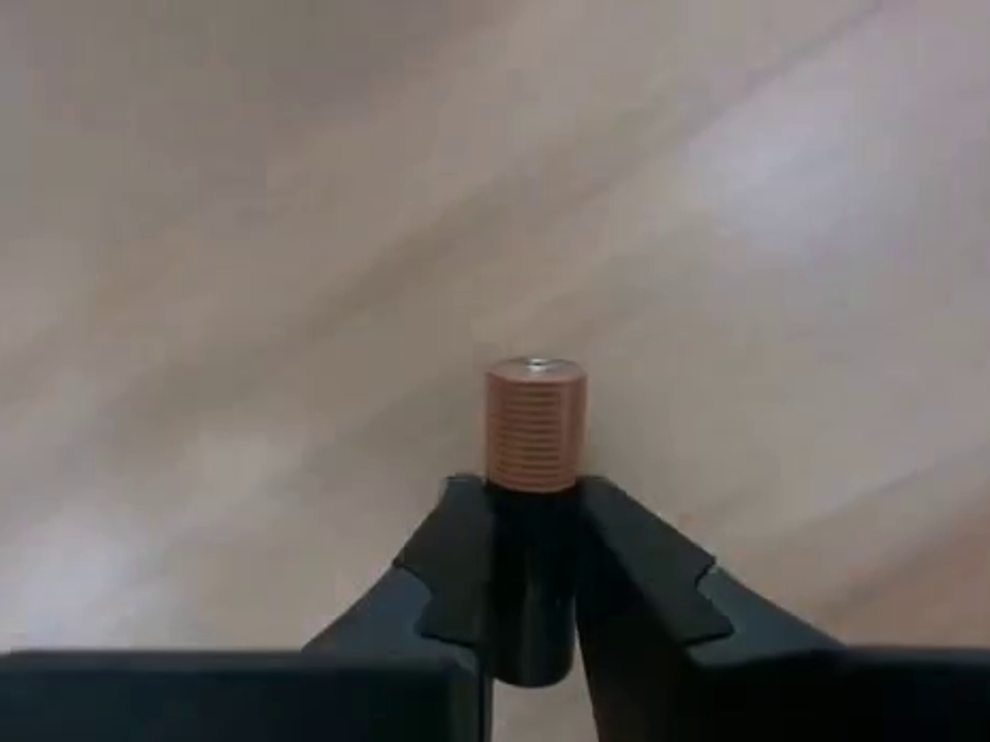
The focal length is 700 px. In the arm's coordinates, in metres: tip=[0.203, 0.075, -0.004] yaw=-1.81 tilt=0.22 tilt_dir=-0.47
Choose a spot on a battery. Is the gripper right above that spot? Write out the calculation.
Battery: at (535, 420)
Where the gripper would land: (541, 512)
Gap right in the image ≈ -0.002 m
Gap up in the image ≈ 0.017 m
Image right, in the arm's axes = (cos(yaw), sin(yaw)) = (cos(-1.81), sin(-1.81)) = (-0.237, -0.972)
Image up, in the arm's axes = (-sin(yaw), cos(yaw)) = (0.972, -0.237)
Move = gap right · image right + gap up · image up = -0.002 · (-0.237, -0.972) + 0.017 · (0.972, -0.237) = (0.017, -0.002) m
Goal = tip + move = (0.203, 0.075) + (0.017, -0.002) = (0.220, 0.073) m
Distance to move = √(0.017² + (-0.002)²) = 0.017 m
Lined up (within 0.02 m)? 0.017 < 0.02, so yes
